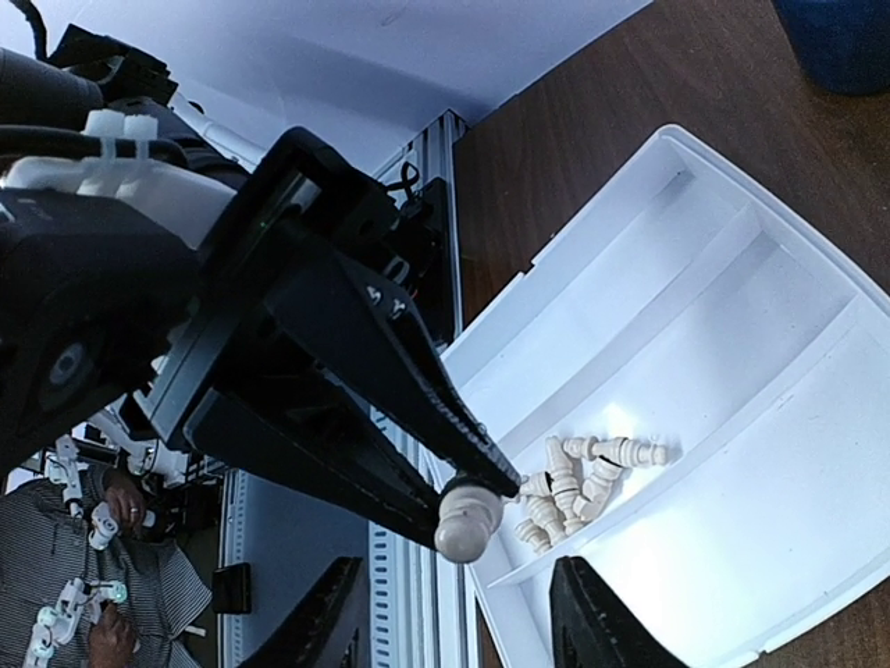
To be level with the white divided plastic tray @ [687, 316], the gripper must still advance 0.18 m.
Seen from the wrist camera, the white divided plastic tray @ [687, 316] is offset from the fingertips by 0.14 m right.
